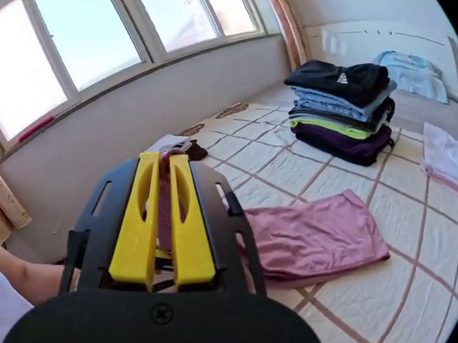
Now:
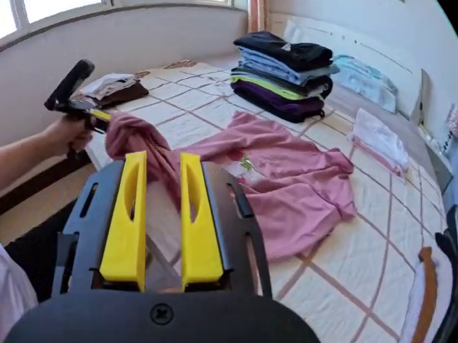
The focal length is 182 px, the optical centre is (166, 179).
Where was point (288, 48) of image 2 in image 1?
[344, 79]
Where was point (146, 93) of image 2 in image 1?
[204, 153]
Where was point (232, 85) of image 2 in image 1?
[293, 129]
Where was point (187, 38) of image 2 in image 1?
[233, 81]
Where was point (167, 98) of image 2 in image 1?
[228, 157]
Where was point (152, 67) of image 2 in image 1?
[205, 118]
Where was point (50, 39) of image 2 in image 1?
[102, 108]
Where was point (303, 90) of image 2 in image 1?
[371, 126]
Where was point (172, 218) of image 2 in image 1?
hidden
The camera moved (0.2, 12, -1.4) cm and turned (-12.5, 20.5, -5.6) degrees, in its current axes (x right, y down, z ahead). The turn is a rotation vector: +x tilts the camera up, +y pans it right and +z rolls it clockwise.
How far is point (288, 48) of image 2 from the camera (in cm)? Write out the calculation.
Same point in image 1: (344, 79)
Lens distortion: too large to triangulate
Depth by eye ≈ 45.5 cm
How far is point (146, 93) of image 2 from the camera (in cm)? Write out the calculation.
Same point in image 1: (204, 153)
Lens distortion: too large to triangulate
Depth by eye ≈ 83.1 cm
